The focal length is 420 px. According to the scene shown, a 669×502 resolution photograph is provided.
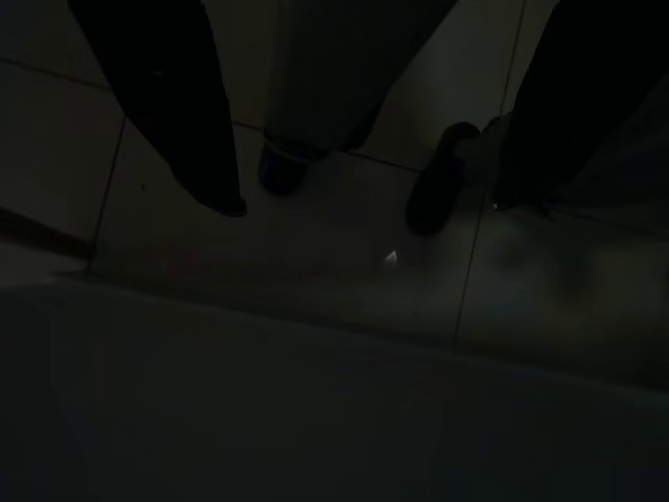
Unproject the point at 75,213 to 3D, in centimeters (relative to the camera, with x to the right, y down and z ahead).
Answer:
(-36.9, -6.3, 58.4)

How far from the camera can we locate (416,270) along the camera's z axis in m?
0.64

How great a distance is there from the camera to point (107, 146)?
0.59 metres

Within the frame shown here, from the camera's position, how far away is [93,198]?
586mm

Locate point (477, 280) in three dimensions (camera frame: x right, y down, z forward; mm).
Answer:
(223, 36, 652)

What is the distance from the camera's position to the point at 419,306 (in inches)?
25.28

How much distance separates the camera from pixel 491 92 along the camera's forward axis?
63.5cm

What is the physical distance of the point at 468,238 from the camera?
2.118 feet

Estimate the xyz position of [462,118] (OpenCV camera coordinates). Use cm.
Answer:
(19.6, -21.4, 63.5)

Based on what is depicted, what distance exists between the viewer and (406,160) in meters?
0.63

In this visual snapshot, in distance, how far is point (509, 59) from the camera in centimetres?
63.3

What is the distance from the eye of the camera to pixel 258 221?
614mm
